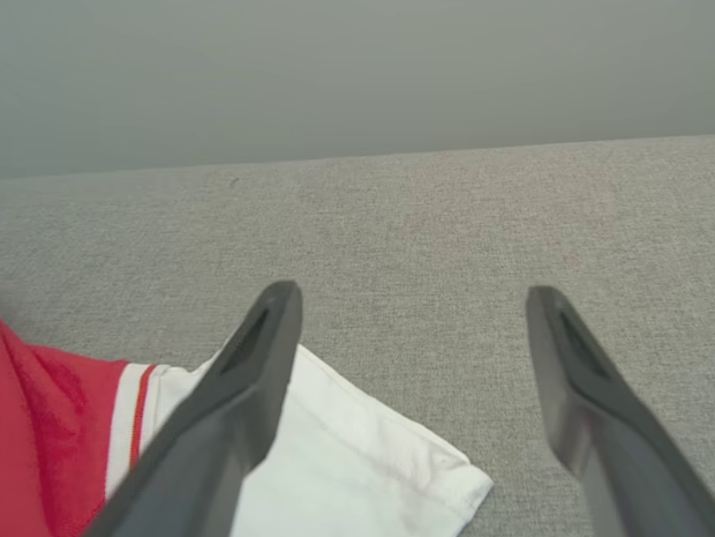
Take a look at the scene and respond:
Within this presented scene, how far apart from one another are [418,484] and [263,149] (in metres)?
0.514

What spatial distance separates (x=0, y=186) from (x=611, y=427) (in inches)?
19.23

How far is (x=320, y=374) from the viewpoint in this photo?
0.239 meters

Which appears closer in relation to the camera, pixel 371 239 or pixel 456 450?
pixel 456 450

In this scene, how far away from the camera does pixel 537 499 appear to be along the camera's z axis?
199mm

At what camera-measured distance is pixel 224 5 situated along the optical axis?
0.542 m

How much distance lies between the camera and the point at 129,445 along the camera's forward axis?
221mm

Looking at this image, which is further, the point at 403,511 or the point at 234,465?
the point at 403,511

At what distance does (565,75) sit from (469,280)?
352 millimetres

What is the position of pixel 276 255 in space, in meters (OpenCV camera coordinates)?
(-0.045, -0.007, 0.320)

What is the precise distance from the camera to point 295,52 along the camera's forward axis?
22.24 inches

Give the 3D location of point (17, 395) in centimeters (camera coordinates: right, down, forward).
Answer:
(-13.2, 4.9, 22.8)

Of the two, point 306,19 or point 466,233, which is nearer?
point 466,233

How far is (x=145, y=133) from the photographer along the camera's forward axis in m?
0.663

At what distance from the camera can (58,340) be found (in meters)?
0.286

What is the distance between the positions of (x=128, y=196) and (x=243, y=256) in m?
0.129

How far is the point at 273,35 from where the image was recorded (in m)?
0.556

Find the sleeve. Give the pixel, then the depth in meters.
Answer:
[324, 515], 0.202 meters
